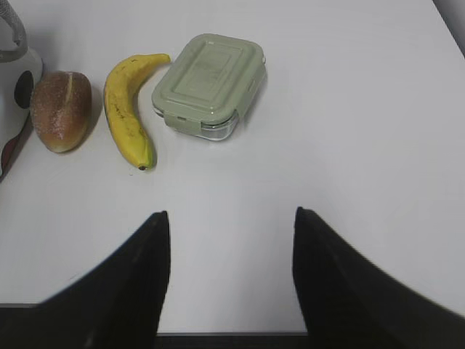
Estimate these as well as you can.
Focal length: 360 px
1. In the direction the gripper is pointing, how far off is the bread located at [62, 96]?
12.3 inches.
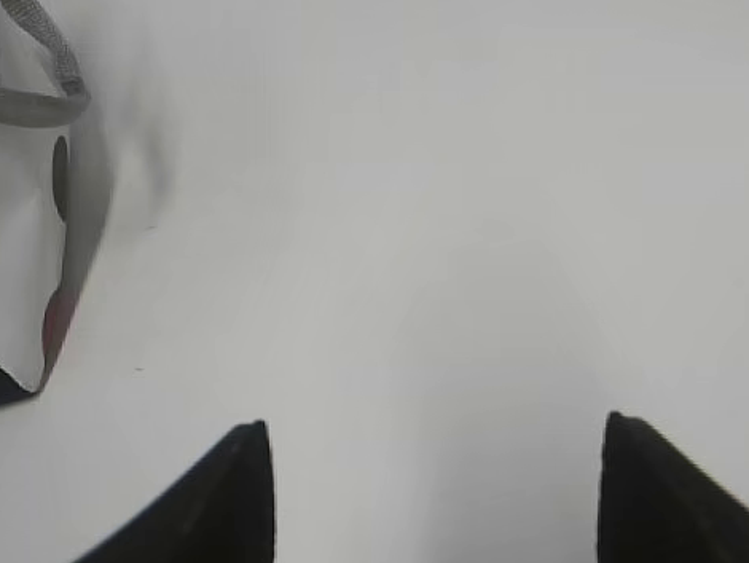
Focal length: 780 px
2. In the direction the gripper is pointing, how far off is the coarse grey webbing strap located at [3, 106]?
10.4 inches.
